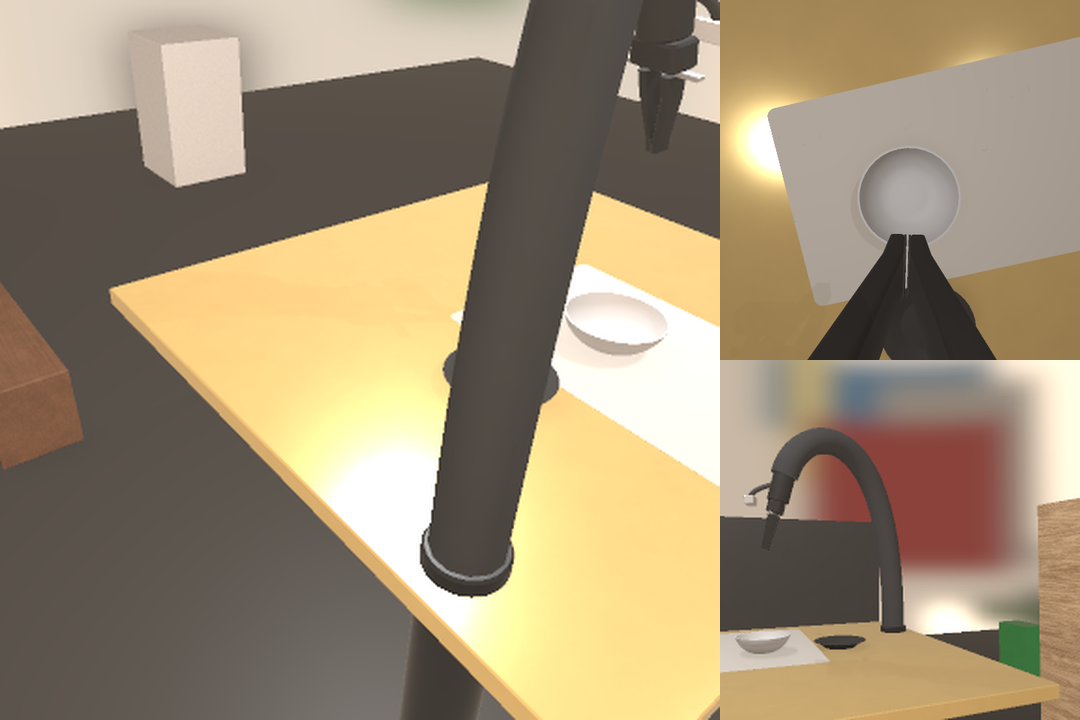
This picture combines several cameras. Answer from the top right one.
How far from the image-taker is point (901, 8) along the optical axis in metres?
0.389

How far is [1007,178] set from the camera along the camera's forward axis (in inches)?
15.56

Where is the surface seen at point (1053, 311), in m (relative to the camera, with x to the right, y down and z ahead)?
(0.248, 0.212, 0.402)

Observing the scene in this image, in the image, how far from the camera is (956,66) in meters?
0.390

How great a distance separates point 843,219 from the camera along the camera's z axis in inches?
15.83

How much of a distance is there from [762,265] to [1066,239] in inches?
19.10

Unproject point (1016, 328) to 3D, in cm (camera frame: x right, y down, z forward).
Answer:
(18.9, 24.1, 40.4)

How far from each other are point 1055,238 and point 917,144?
26.3cm

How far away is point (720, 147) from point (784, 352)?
34.6 centimetres

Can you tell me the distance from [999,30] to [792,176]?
0.383 metres

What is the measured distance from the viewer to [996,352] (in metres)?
0.406

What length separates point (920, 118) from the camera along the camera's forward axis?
0.394m

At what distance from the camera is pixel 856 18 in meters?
0.391

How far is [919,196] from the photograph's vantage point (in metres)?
0.395

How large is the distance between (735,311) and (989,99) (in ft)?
1.729

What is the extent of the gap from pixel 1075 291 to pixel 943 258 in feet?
0.718

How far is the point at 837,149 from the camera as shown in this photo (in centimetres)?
39.8

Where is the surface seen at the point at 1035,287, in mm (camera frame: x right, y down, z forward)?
(218, 172, 401)
